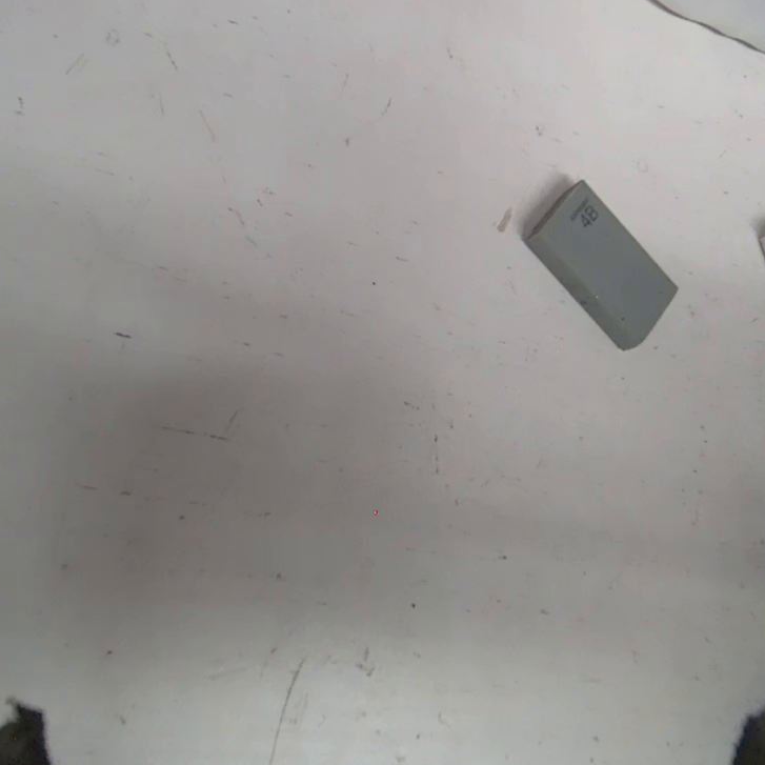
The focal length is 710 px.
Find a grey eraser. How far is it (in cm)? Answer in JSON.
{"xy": [580, 240], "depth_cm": 20.9}
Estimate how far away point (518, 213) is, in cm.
21.5
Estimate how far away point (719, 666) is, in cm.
21.0
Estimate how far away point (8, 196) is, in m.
0.17
